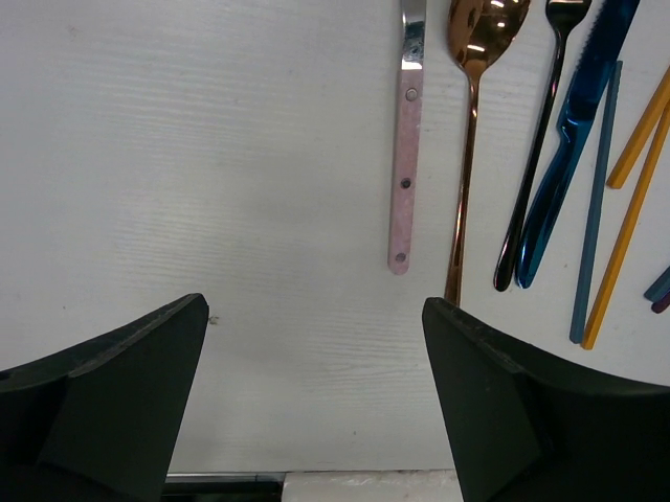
Sliding the pink-handled fork seen at <404, 157> over to the copper spoon seen at <485, 37> would move it in the image in this vertical direction: up.
Looking at the gripper, you'd find the pink-handled fork seen at <404, 157> off to the right in this shot.
